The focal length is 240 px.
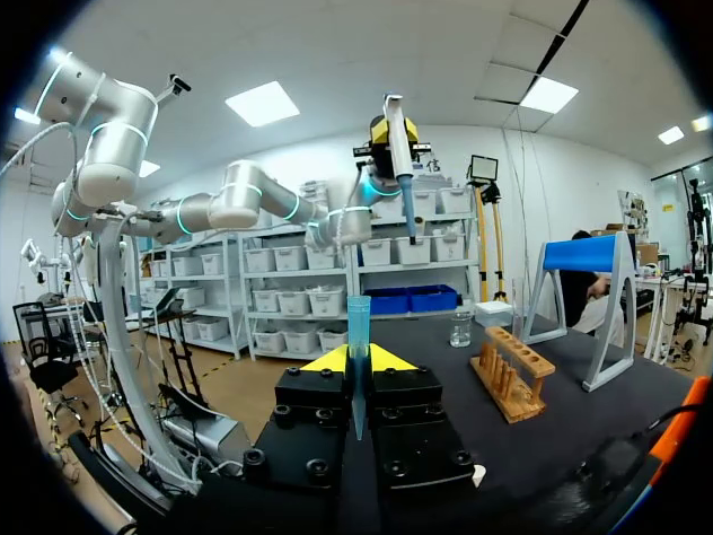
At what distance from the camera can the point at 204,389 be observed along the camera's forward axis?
155.8 centimetres

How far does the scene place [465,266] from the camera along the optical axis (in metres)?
2.46

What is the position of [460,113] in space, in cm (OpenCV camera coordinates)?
(120.8, -177.7, 214.3)

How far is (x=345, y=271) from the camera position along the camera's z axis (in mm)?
2136

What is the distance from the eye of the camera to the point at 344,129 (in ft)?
8.46

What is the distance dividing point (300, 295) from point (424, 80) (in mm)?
2338

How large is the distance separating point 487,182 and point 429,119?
119.6 centimetres

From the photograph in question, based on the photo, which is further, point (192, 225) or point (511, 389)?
point (192, 225)

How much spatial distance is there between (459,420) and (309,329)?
223.1cm

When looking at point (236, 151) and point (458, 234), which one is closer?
point (458, 234)

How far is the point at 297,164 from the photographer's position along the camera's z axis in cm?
276.4

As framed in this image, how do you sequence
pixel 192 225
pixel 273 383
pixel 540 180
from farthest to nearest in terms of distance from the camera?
pixel 540 180 → pixel 273 383 → pixel 192 225

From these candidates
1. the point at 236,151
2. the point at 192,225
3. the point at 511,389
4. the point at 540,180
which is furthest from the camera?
the point at 236,151

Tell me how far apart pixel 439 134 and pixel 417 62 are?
117.3cm

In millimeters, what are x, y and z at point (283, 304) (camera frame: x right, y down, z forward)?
(-691, 350, 2175)

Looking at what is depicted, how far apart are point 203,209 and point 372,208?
5.913 ft

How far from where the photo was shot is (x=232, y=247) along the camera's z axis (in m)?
2.63

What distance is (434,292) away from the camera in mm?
2328

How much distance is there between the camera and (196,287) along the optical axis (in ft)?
9.05

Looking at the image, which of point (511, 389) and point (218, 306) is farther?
point (218, 306)

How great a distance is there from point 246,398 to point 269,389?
230 mm

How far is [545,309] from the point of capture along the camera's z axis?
7.385ft

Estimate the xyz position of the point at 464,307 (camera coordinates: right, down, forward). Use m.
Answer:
(0.979, 0.371, 1.996)
